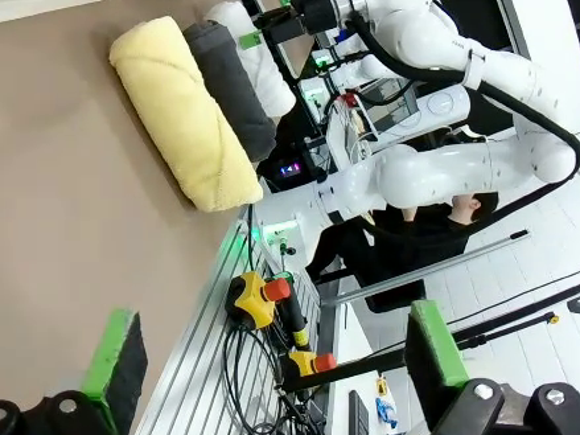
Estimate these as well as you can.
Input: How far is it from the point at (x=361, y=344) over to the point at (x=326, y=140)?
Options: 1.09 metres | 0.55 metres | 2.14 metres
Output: 1.09 metres
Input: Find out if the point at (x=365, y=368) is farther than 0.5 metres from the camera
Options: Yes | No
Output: Yes
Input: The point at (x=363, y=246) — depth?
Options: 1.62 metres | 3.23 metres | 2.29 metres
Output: 2.29 metres
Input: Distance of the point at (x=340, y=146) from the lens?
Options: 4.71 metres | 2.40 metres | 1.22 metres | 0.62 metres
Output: 2.40 metres
